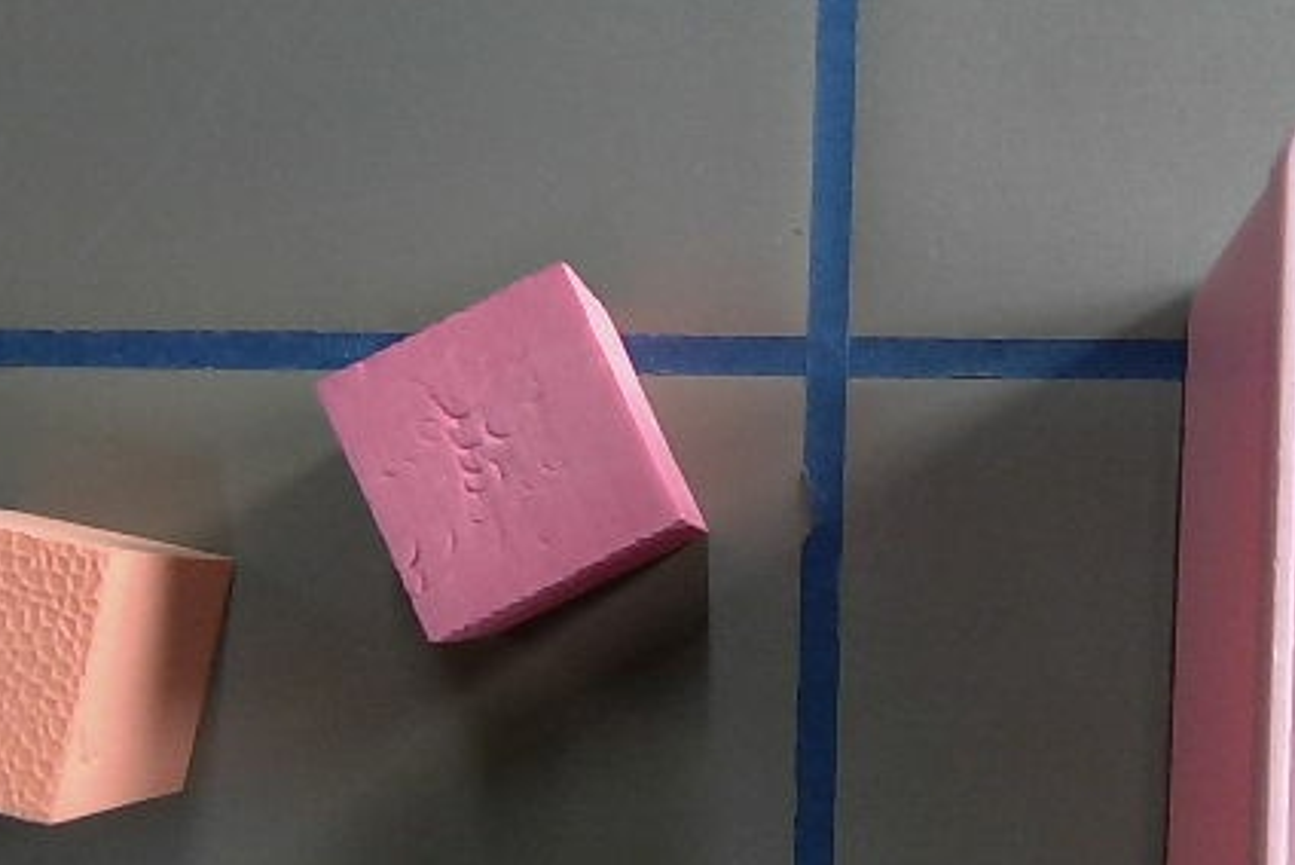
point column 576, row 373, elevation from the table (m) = 0.06
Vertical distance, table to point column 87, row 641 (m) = 0.06
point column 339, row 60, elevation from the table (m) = 0.00
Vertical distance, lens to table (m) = 0.35
